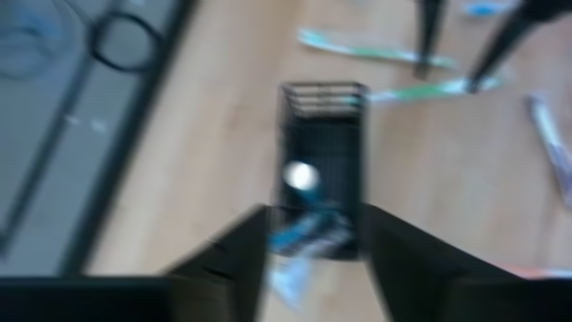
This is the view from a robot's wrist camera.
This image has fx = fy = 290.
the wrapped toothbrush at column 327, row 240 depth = 301 millimetres
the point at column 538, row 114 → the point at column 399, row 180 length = 165 millimetres
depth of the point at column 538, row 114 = 313 millimetres
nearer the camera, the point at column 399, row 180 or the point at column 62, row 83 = the point at column 399, row 180
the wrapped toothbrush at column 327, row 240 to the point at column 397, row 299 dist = 227 millimetres
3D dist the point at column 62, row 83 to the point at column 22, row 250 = 825 millimetres
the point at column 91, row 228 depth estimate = 361 millimetres
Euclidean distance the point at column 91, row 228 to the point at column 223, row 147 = 195 millimetres
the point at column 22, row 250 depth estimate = 1312 millimetres
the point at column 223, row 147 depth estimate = 371 millimetres
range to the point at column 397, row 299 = 79 millimetres
